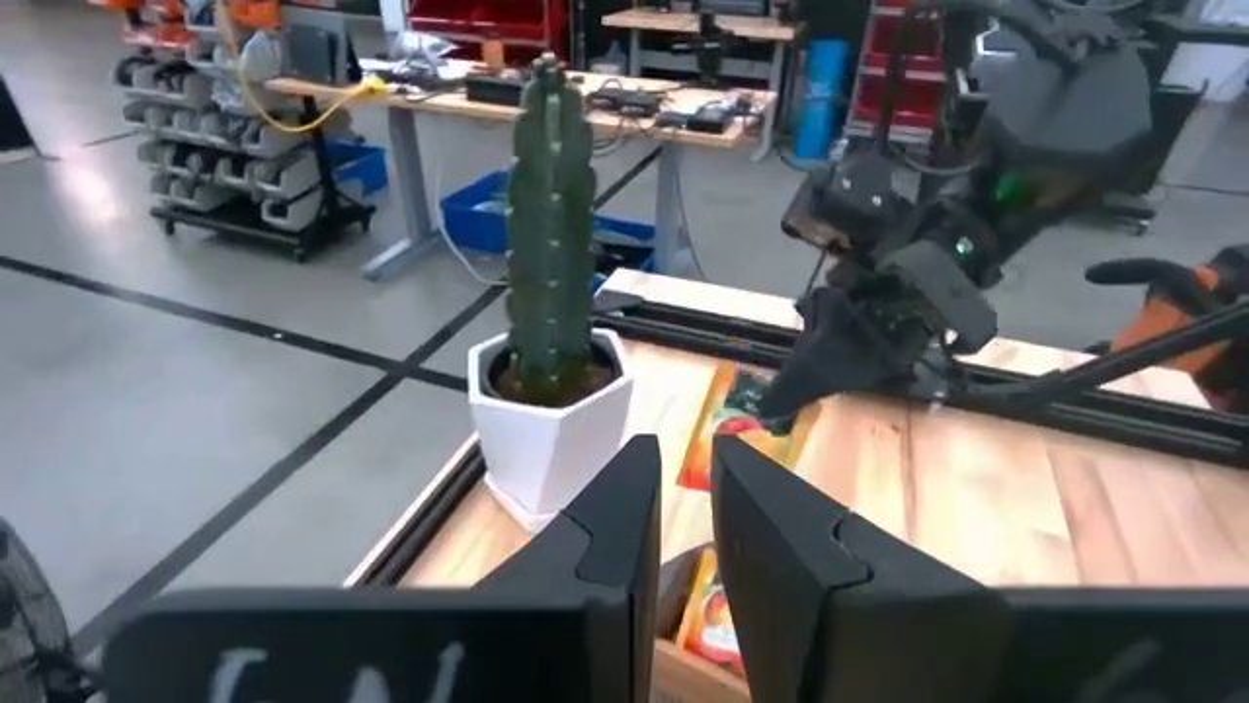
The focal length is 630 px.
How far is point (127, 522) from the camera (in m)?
1.605
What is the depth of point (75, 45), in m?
5.040
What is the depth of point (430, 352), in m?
2.288
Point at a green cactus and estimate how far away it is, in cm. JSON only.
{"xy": [553, 184], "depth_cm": 40.6}
